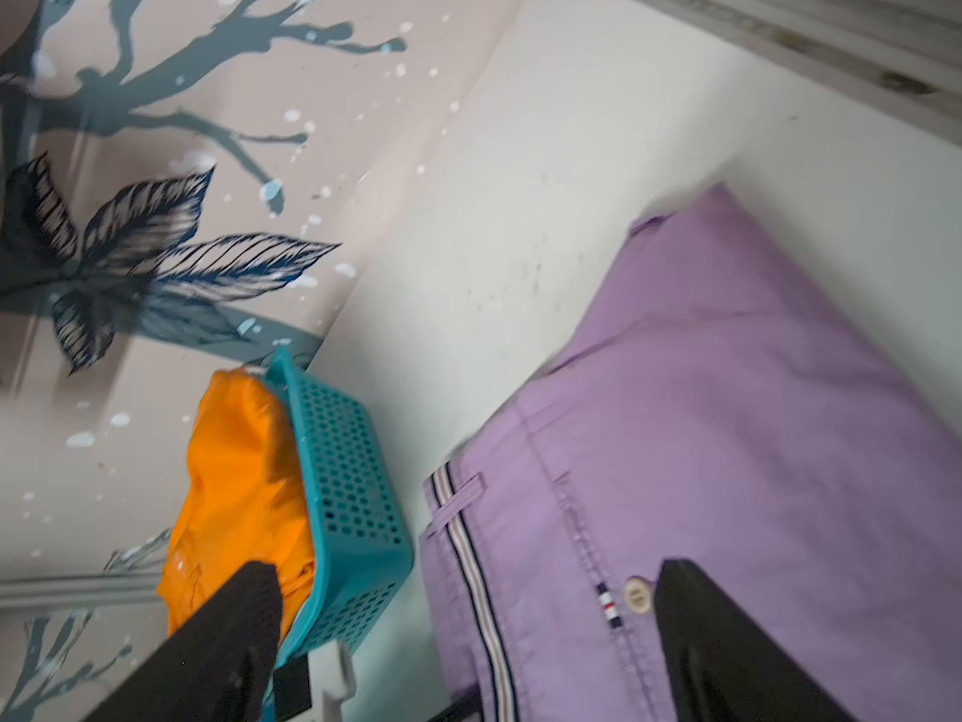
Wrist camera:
### How far is the basket at (363, 550) in front of your fingers, counting only the direction they point?
A: 19.0 centimetres
B: 79.3 centimetres
C: 38.8 centimetres
D: 9.3 centimetres
A: 19.0 centimetres

### hmm, the basket at (363, 550)... left of my hand or right?
A: right
B: left
B: left

